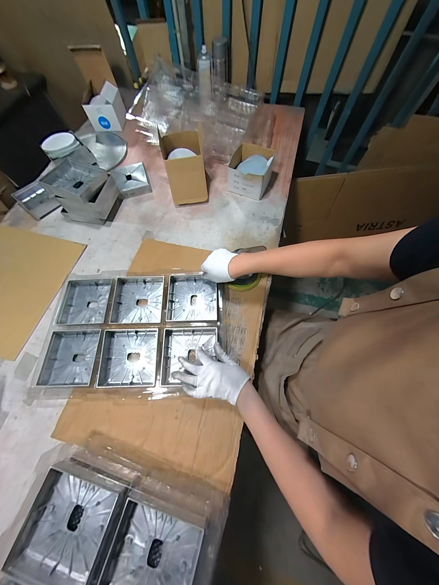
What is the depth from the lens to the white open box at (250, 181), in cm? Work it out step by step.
Opposite edges: (257, 145), (242, 196)
True size parallel to the image plane ≈ 19.4 cm
Apparent size = √((257 − 242)² + (196 − 145)²) = 53 px
Focal length ≈ 200 px
Distance from the camera = focal length × true size ÷ apparent size = 200 × 19.4 ÷ 53 = 73.2 cm
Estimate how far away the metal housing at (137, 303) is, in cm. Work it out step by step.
Opposite edges: (113, 299), (162, 299)
True size parallel to the image plane ≈ 13.7 cm
Apparent size = 162 − 113 = 49 px
Distance from the camera = focal length × true size ÷ apparent size = 200 × 13.7 ÷ 49 = 55.9 cm
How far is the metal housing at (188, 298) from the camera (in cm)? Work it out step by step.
Opposite edges: (167, 298), (217, 298)
True size parallel to the image plane ≈ 13.7 cm
Apparent size = 217 − 167 = 50 px
Distance from the camera = focal length × true size ÷ apparent size = 200 × 13.7 ÷ 50 = 54.8 cm
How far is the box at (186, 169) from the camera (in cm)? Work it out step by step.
Opposite edges: (178, 131), (190, 204)
True size parallel to the image plane ≈ 26.8 cm
Apparent size = √((190 − 178)² + (204 − 131)²) = 74 px
Distance from the camera = focal length × true size ÷ apparent size = 200 × 26.8 ÷ 74 = 72.4 cm
